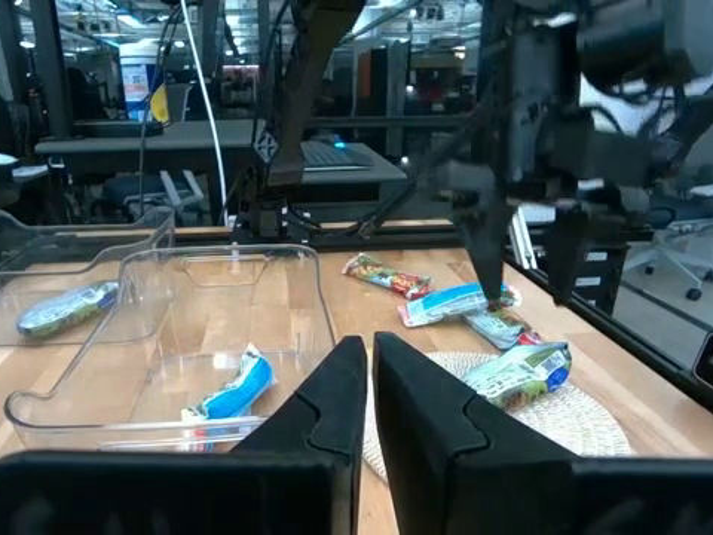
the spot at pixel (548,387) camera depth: 40.0 cm
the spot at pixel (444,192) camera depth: 34.3 cm
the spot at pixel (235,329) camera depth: 51.3 cm
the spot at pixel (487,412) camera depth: 7.0 cm
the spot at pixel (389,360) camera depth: 9.2 cm
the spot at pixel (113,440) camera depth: 20.2 cm
